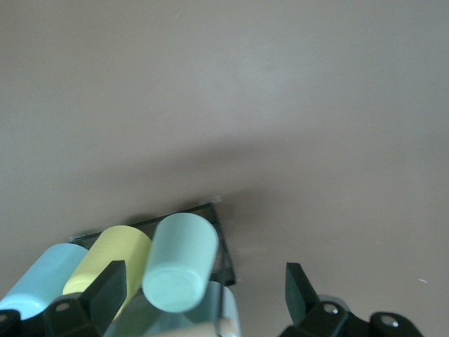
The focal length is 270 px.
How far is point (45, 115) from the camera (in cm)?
37.8
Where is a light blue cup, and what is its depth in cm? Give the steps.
Location: (179, 263)
Edges: (167, 312), (193, 214)
Size in pixels = √((193 - 167)² + (312 - 214)²) = 101 px
Actual size ≈ 10.2 cm
Depth = focal length × actual size / size in pixels = 270 × 10.2 / 101 = 27.3 cm
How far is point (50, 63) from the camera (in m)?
0.364
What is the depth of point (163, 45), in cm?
35.8
